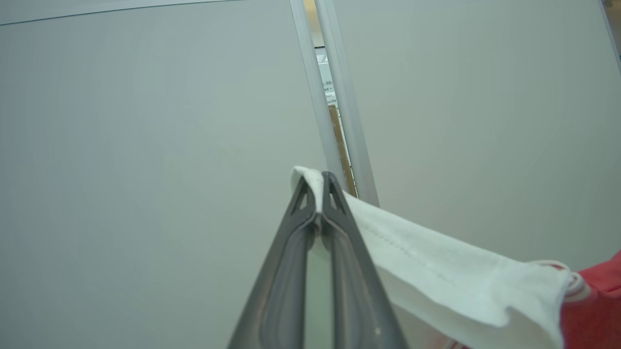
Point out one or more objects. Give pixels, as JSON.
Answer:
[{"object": "white hem", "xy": [437, 262]}]

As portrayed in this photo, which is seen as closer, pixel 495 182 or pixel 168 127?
pixel 168 127

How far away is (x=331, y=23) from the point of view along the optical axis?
48.6 cm

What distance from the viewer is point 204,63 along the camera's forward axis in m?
0.436

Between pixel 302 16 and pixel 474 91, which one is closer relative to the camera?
pixel 302 16

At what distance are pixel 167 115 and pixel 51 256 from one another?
1.018 feet

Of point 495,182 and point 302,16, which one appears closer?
point 302,16

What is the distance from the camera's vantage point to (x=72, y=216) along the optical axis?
0.389m

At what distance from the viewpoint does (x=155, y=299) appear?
0.401m

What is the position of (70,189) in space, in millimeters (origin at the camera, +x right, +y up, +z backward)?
(-416, -39, -392)

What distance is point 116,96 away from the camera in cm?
40.5

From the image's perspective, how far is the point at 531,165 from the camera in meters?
0.562

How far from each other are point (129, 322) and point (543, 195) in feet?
3.010

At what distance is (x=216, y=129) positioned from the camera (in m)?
0.443

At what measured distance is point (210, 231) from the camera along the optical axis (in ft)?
1.416

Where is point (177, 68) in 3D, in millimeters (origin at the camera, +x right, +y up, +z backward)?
(-244, 181, -427)

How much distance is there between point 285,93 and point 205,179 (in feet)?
0.734

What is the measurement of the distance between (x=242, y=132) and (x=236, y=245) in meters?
0.213
